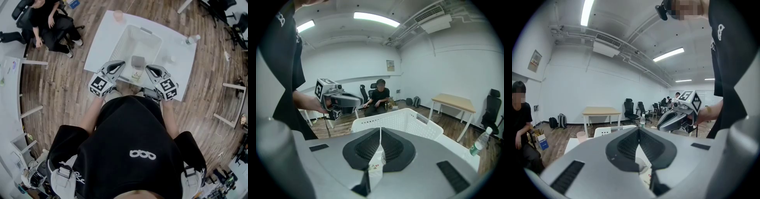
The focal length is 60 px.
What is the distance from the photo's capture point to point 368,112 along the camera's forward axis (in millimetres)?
1408

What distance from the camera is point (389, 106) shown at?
2476 mm

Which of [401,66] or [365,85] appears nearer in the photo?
[365,85]

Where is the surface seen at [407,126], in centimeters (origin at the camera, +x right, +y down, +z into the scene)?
(19.4, 19.7, 38.2)

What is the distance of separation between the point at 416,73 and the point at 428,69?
58.1 centimetres

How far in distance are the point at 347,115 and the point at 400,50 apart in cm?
424.6

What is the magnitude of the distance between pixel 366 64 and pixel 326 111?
2.684m

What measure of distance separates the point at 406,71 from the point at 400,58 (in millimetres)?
917

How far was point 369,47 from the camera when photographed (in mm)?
2148

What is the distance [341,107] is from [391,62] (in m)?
3.219

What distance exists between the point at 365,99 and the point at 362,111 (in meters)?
0.626

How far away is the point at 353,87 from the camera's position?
236.8cm

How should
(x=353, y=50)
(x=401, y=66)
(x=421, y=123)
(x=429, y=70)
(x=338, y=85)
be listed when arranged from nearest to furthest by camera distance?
(x=338, y=85) → (x=421, y=123) → (x=429, y=70) → (x=353, y=50) → (x=401, y=66)

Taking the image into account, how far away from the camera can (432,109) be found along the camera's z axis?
115.0 centimetres

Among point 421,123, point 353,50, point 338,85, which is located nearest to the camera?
point 338,85

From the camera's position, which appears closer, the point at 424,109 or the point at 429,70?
the point at 429,70

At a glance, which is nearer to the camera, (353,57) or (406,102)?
(353,57)

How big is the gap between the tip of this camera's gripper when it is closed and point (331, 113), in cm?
19.9

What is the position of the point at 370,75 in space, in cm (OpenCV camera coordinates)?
(-46.3, -107.1, 248.0)

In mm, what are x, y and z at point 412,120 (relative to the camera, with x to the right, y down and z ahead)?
(201, 133, 333)

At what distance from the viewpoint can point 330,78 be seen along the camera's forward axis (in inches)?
74.11

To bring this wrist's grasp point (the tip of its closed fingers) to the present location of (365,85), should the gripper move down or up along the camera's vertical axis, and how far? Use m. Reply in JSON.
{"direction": "up", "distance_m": 0.645}

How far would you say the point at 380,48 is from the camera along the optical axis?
7.669 feet

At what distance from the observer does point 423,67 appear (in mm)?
1892

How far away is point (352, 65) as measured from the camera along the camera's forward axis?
2094 mm

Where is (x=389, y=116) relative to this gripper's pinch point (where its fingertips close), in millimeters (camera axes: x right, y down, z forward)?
(60, 52, 245)

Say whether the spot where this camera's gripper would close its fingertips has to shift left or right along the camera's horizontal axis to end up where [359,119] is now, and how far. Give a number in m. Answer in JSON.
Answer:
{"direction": "left", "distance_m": 0.112}
